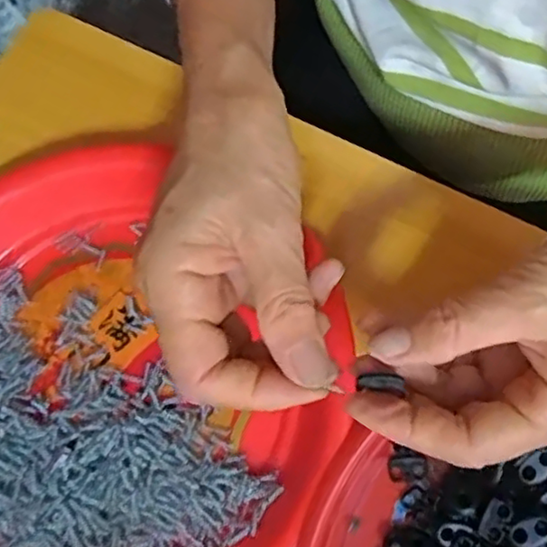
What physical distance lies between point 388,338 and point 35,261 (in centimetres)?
20.9

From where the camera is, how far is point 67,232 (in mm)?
358

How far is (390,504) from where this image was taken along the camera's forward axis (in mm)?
299

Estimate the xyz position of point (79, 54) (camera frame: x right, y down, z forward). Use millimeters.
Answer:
(-107, -128, 388)

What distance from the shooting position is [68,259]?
359 millimetres

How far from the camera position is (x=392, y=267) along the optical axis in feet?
1.051

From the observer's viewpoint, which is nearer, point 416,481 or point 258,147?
point 258,147

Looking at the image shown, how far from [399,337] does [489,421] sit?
4.4 centimetres

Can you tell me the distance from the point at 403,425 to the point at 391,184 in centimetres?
14.5

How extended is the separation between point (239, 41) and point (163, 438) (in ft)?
0.612

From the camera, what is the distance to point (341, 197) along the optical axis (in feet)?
1.083

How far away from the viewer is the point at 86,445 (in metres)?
0.329

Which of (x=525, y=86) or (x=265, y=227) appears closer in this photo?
(x=265, y=227)

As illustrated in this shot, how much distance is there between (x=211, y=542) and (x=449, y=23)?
266 mm

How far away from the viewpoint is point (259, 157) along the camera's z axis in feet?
0.761

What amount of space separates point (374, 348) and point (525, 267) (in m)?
0.063

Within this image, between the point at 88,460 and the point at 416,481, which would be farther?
the point at 88,460

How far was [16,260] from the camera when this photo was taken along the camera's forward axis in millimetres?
362

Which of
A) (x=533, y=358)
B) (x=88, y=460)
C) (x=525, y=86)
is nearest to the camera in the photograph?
(x=533, y=358)

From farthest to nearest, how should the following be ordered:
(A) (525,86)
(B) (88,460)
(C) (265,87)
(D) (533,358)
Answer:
(B) (88,460) → (A) (525,86) → (C) (265,87) → (D) (533,358)

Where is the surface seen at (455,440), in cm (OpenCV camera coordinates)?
(6.4, 5.8, 21.4)

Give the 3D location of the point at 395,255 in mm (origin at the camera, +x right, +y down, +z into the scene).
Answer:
(65, -9, 321)

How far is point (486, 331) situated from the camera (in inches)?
8.54
